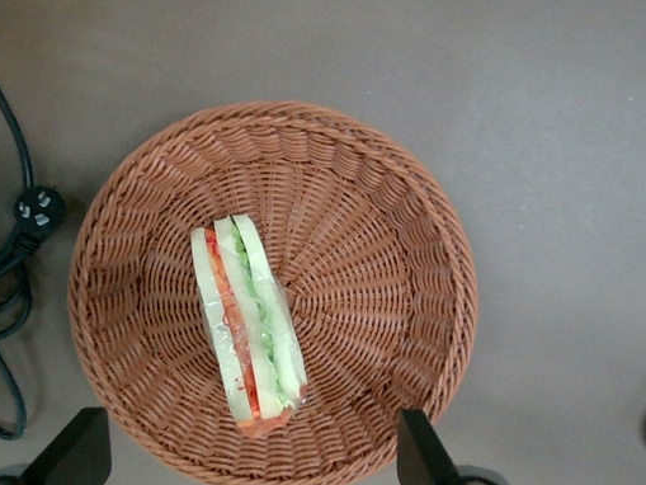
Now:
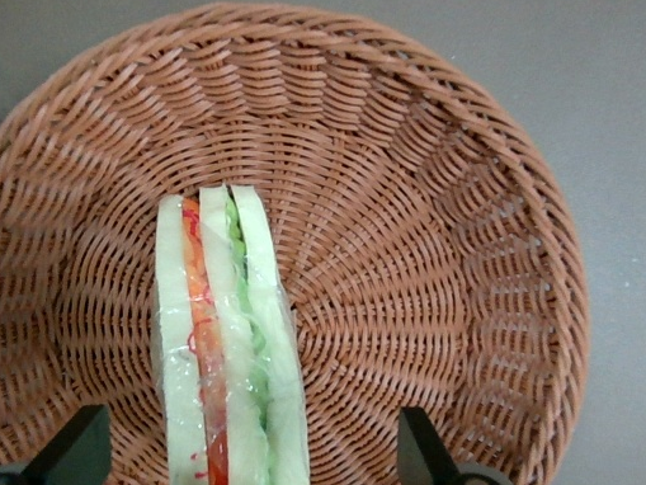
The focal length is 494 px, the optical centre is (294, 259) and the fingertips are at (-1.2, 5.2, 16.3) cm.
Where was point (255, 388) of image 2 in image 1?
[263, 339]
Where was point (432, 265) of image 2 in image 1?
[375, 240]
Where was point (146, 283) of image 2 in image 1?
[192, 285]
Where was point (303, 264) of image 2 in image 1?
[289, 256]
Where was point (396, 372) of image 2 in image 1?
[364, 313]
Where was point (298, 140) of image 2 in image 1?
[271, 174]
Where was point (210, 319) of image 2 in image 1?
[233, 304]
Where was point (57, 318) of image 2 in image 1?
[142, 315]
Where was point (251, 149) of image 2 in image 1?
[242, 186]
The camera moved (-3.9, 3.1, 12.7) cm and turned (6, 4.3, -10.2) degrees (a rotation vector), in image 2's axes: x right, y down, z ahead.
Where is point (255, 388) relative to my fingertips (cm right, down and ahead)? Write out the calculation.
Match in image 1: (263, 339)
Lens distortion: small
Without the rotation = (263, 339) rotated by (-6, -4.3, 10.2) degrees = (206, 384)
Shift in x = 206 - 255 = -49 px
Pixels from centre = 206 - 294 = -88 px
Depth = (focal length · move right - pixels from centre · move ahead) / shift = (494 · (-3.9) - (-88) · 12.7) / (-49) = (-1926.6 - (-1117.6)) / (-49) = -809 / (-49) = 16.5 cm
Right of the camera = (x - centre x) · depth / focal length = (255 - 294) · 16.5 / 494 = -1.3 cm
Down from the camera = (y - centre y) · depth / focal length = (388 - 259) · 16.5 / 494 = 4.3 cm
Offset = (right, down, depth) - fingertips = (-1.3, 4.3, 16.5) - (-1.2, 5.2, 16.3) = (-0.1, -0.9, 0.2) cm
Is that point where the fingertips would close? yes
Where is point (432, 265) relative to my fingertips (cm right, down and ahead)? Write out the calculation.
Match in image 1: (375, 240)
Lens distortion: small
Without the rotation = (375, 240) rotated by (-6, -4.3, 10.2) degrees = (335, 303)
Shift in x = 335 - 432 = -97 px
Pixels from centre = 335 - 294 = 41 px
Depth = (focal length · move right - pixels from centre · move ahead) / shift = (494 · (-3.9) - 41 · 12.7) / (-97) = (-1926.6 - 520.7) / (-97) = -2447.3 / (-97) = 25.2 cm
Right of the camera = (x - centre x) · depth / focal length = (432 - 294) · 25.2 / 494 = 7.0 cm
Down from the camera = (y - centre y) · depth / focal length = (265 - 259) · 25.2 / 494 = 0.3 cm
Offset = (right, down, depth) - fingertips = (7.0, 0.3, 25.2) - (-1.2, 5.2, 16.3) = (8.2, -4.9, 8.9) cm
Is that point where the fingertips would close? no
